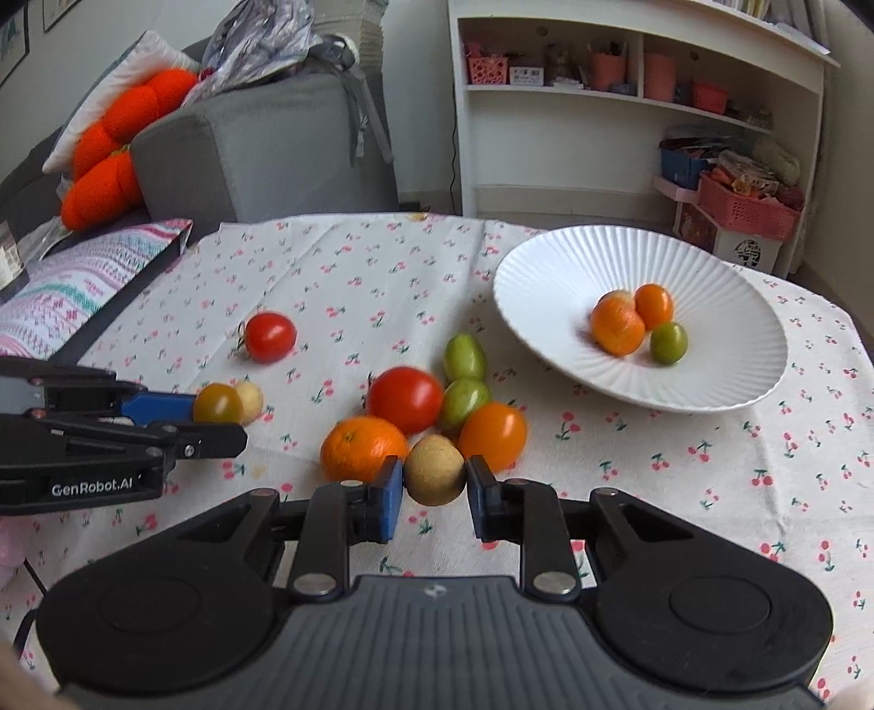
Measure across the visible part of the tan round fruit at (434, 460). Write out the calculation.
Physical span ≈ 2.7 cm
Opposite edges: (433, 434), (436, 506)
Apparent span = √((436 - 433)² + (506 - 434)²) = 72 px
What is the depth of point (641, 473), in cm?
18.9
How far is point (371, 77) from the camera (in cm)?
88.3
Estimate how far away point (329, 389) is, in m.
0.256
